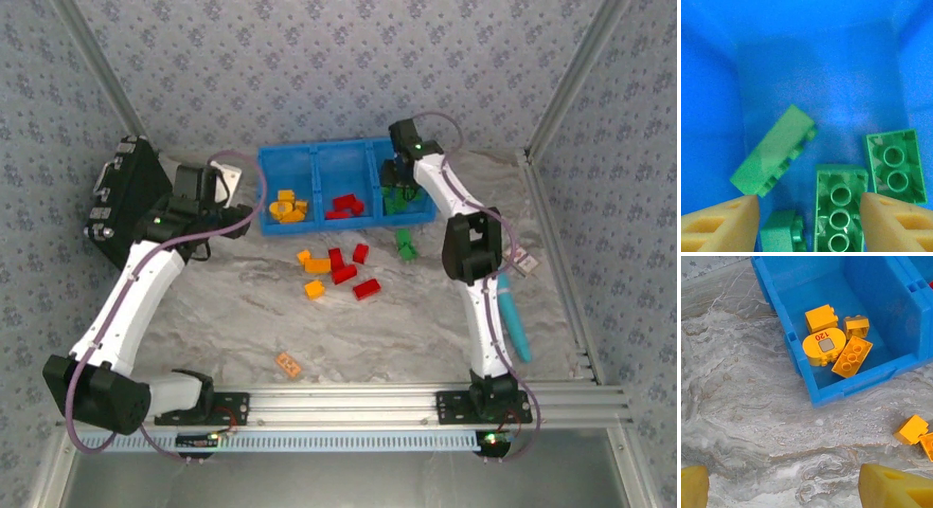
Question: Relative to the gripper's current aim, how far over and up or down is the blue bin at pixel (x=785, y=326), in cm? Spell it out.
Answer: right: zero centimetres, up: two centimetres

Question: What's the distance to the blue bin at pixel (x=785, y=326) from the camera position, in cm? Spell it out.
Answer: twenty-seven centimetres

